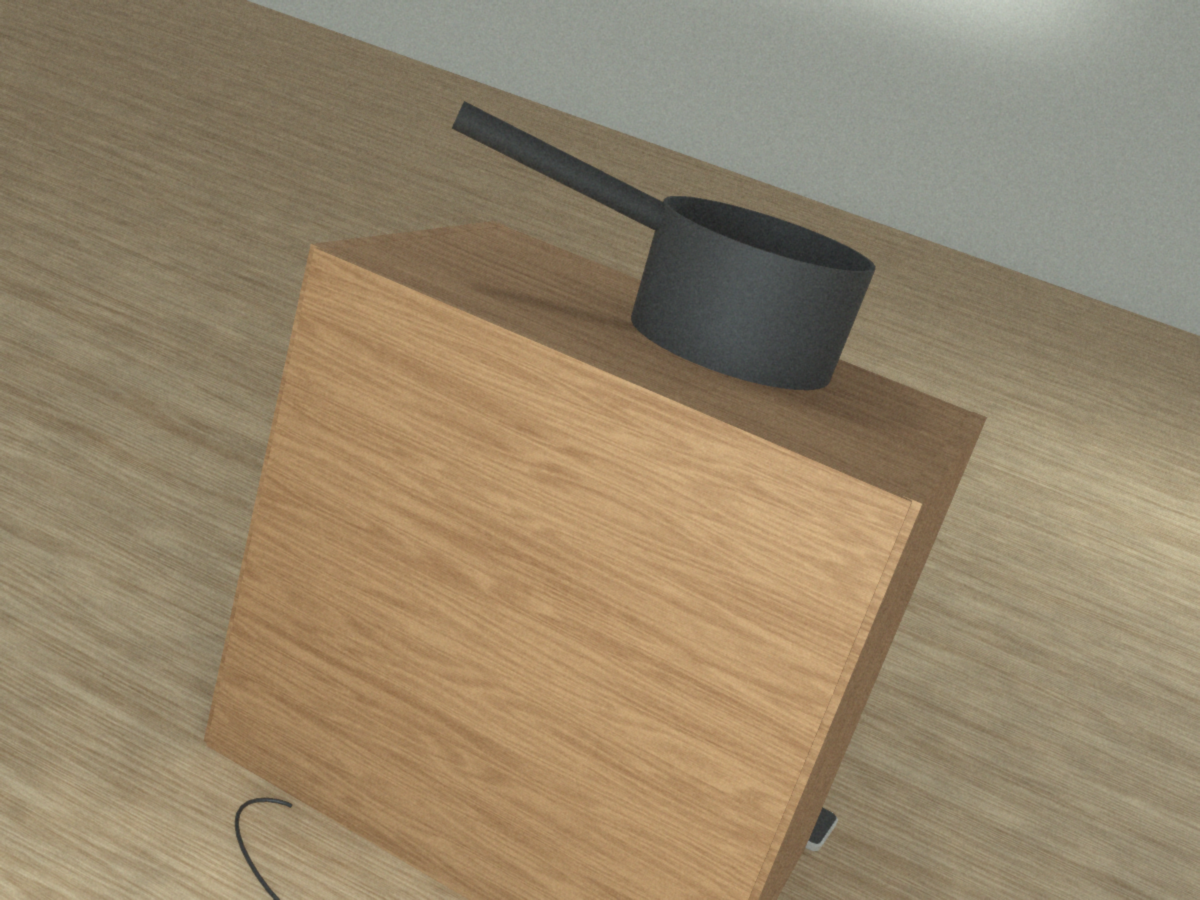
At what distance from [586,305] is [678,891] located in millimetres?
444

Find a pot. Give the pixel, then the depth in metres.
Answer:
[716, 275], 0.942 metres

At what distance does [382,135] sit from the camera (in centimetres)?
396.1

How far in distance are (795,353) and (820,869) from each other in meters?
0.515

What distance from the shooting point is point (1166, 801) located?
4.954ft

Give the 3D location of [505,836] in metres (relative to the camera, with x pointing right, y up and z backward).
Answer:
(-0.072, -0.294, -1.001)

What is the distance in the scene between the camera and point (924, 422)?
0.999 m

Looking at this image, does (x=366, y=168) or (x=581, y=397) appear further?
(x=366, y=168)

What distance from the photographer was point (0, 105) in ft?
9.651

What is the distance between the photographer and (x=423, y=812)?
102.9 centimetres

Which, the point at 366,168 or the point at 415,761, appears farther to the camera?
the point at 366,168

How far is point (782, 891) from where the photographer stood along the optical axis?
1.153 m

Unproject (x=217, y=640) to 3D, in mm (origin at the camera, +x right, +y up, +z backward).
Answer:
(-366, -182, -1257)

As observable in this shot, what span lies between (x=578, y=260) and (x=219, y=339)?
3.284 ft

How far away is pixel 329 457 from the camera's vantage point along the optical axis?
0.992 meters

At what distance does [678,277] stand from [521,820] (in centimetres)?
42.3

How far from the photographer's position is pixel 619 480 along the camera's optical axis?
0.896 metres

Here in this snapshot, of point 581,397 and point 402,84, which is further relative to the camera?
point 402,84
